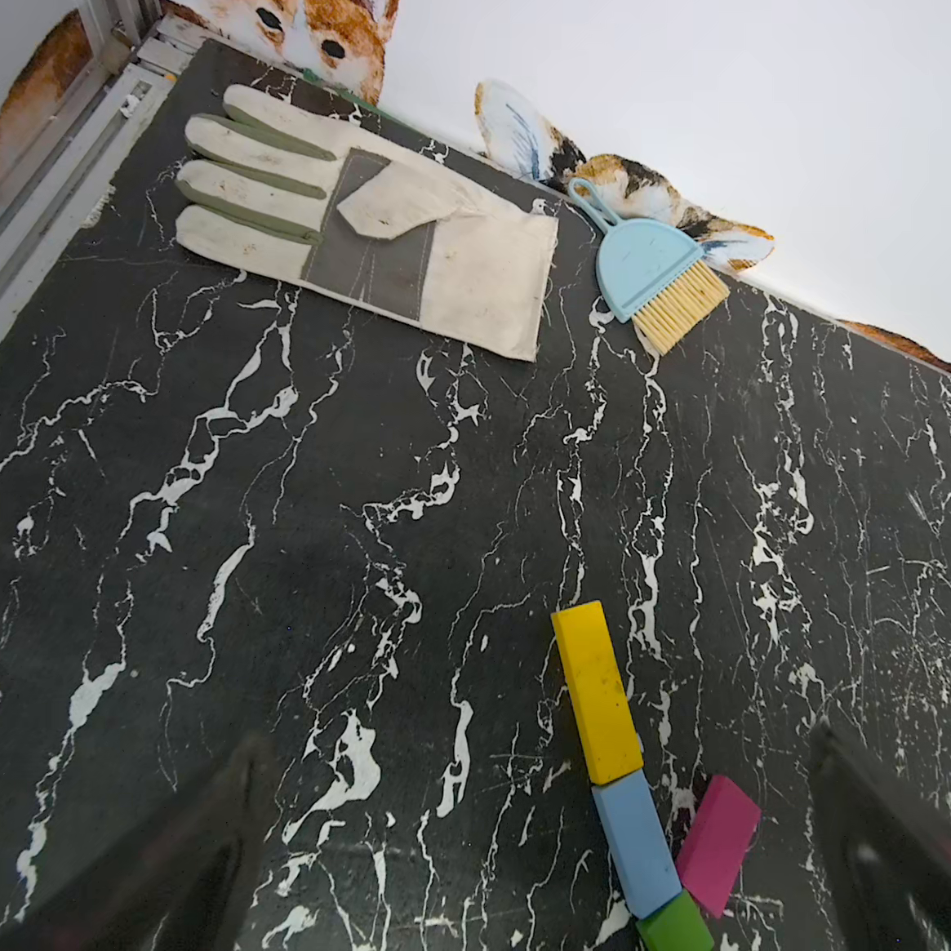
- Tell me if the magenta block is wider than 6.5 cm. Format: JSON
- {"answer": false}
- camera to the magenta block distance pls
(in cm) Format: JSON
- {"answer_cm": 31.3}
